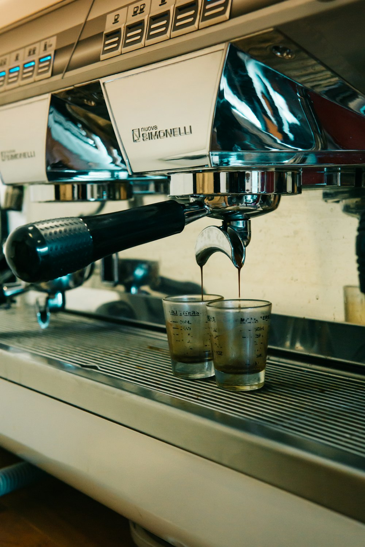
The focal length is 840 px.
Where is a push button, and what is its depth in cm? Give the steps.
Position in the image: (158, 27)
Edge pixels: (146, 45), (169, 10)
Size in pixels = sqrt((169 - 146)^2 + (45 - 10)^2) = 42 px
True size ≈ 2.9 cm
Distance = focal length * true size / size in pixels = 840 * 2.9 / 42 = 58.0 cm
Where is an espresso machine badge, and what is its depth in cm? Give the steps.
Position in the image: (159, 133)
Edge pixels: (132, 135), (191, 130)
Size in pixels = sqrt((191 - 132)^2 + (135 - 130)^2) = 59 px
True size ≈ 4.3 cm
Distance = focal length * true size / size in pixels = 840 * 4.3 / 59 = 61.2 cm
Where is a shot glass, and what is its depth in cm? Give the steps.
Position in the image: (239, 342)
Edge pixels: (238, 299), (241, 389)
Size in pixels = sqrt((241 - 238)^2 + (389 - 299)^2) = 90 px
True size ≈ 6.3 cm
Distance = focal length * true size / size in pixels = 840 * 6.3 / 90 = 58.8 cm
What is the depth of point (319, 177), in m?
0.64
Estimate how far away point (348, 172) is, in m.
0.65
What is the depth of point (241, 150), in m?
0.56
